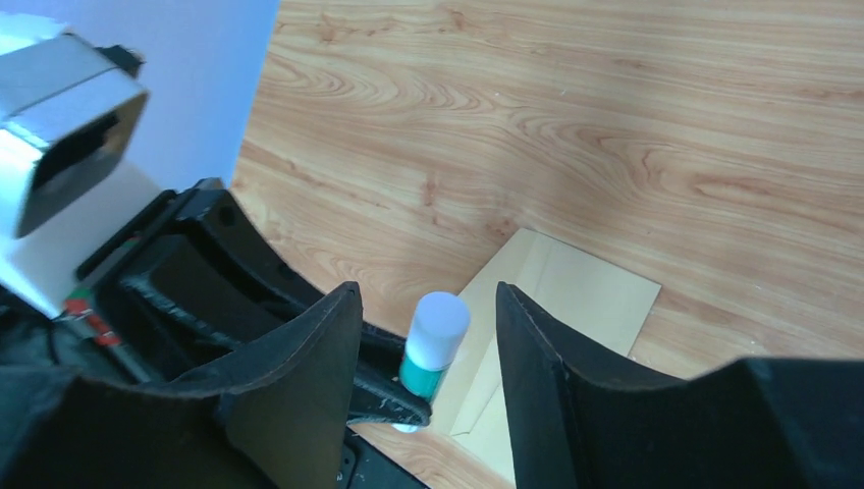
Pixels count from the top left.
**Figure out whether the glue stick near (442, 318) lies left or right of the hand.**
Right!

